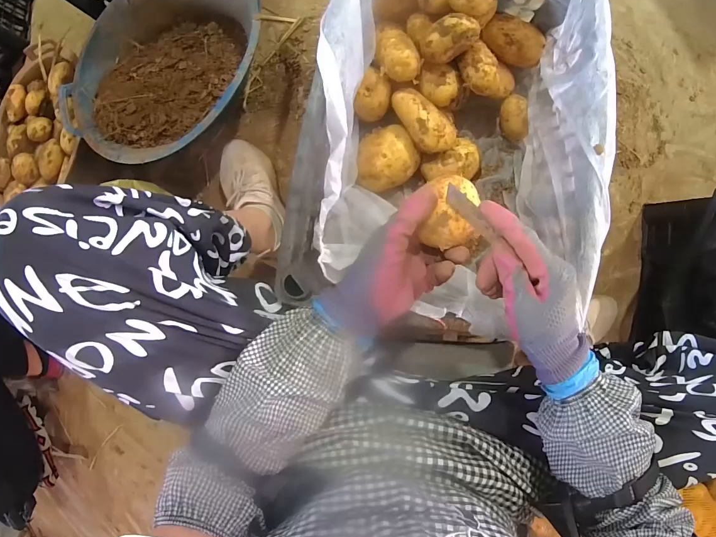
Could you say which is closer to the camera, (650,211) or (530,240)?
(530,240)

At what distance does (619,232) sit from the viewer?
2.083 ft

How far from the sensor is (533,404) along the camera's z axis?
13.85 inches

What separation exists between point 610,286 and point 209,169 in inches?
31.90

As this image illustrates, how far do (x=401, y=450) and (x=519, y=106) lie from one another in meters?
0.527

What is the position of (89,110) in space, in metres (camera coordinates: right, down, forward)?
(-0.513, -0.282, 0.555)

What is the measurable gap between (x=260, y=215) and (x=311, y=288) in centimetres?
20.6

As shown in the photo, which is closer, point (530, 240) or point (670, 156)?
point (530, 240)

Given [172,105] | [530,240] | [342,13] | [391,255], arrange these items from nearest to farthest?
[530,240], [391,255], [342,13], [172,105]

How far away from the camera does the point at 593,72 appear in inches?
13.74

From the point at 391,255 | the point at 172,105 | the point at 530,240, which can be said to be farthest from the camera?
the point at 172,105

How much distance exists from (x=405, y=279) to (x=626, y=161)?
59.6 cm

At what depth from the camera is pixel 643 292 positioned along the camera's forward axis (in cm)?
61.1

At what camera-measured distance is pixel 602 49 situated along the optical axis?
341 millimetres

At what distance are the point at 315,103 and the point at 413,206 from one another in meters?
0.170

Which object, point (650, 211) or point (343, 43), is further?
point (650, 211)

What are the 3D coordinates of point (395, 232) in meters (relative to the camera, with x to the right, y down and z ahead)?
(0.030, -0.029, 0.310)

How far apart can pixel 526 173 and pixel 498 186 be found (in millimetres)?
93

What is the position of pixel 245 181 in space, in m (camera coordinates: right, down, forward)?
(-0.183, -0.138, 0.597)

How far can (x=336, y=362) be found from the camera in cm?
32.3

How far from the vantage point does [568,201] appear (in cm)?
40.9

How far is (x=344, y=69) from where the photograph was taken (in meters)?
0.384

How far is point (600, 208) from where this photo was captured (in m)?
0.363
